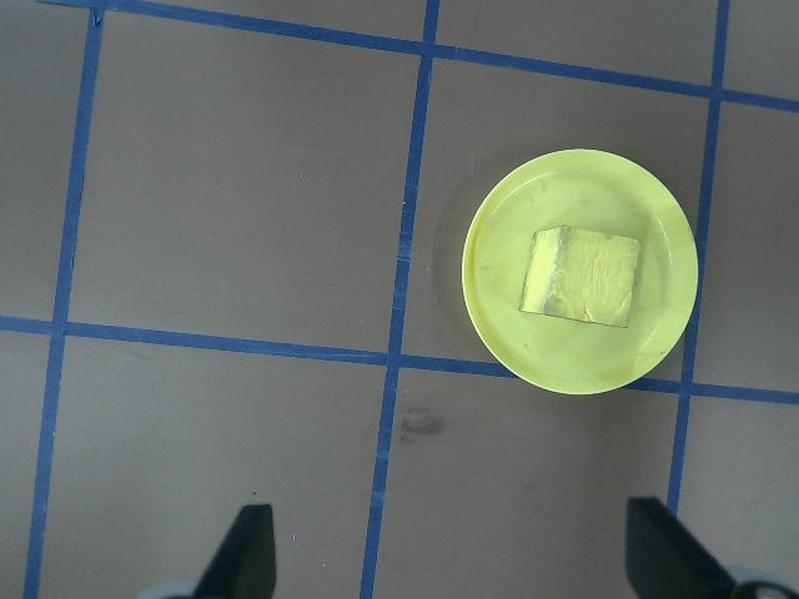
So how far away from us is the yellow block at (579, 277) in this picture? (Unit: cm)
Estimated at 38.9 centimetres.

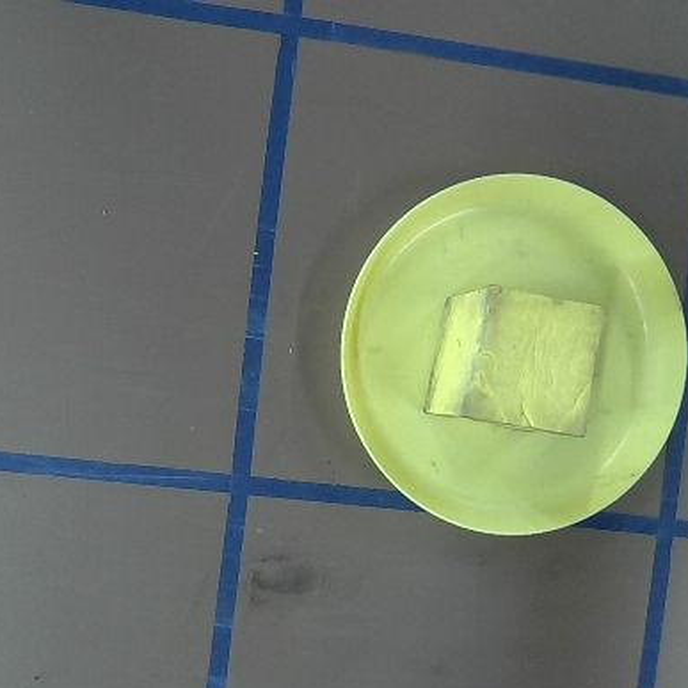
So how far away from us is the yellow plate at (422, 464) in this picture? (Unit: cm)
Estimated at 43.3 centimetres.

